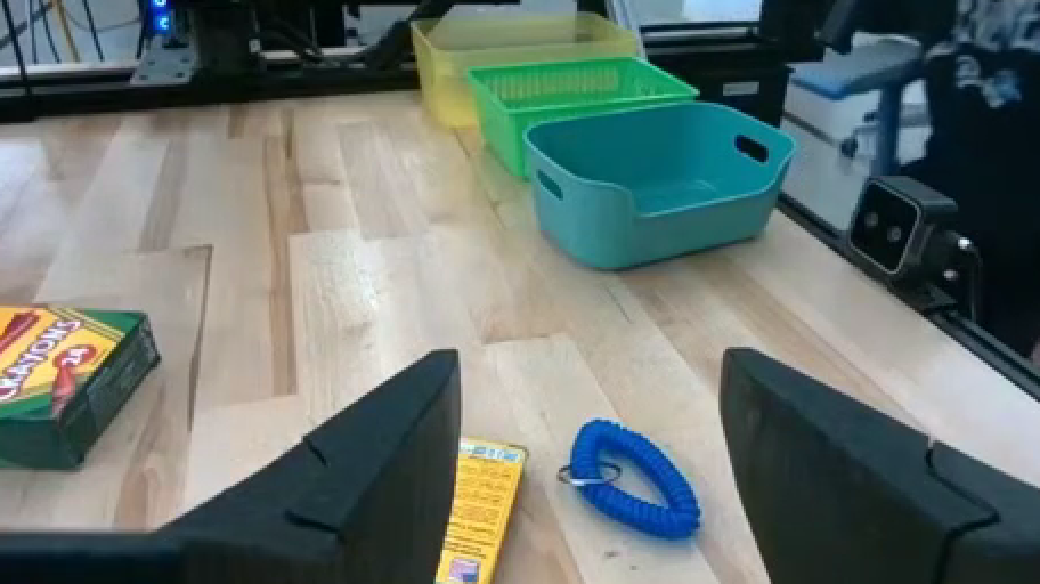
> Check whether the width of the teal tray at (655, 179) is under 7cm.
no
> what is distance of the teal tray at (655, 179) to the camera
approximately 50.4cm
